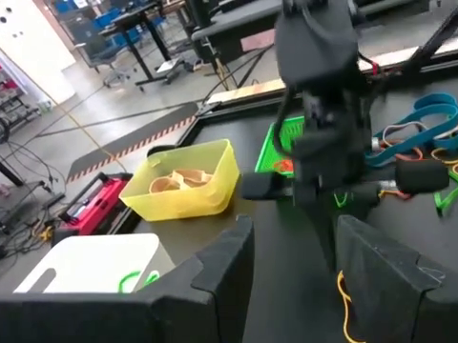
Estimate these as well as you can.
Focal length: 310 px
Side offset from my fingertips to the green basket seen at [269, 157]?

11 millimetres to the left

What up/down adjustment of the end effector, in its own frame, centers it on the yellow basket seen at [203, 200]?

148 millimetres down

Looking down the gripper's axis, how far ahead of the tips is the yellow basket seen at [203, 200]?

roughly 343 millimetres

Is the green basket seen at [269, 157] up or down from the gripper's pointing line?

down

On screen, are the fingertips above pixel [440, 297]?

yes

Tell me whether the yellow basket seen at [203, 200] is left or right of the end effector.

left

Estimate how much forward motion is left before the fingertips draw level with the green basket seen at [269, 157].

roughly 384 millimetres

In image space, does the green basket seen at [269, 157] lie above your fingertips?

yes

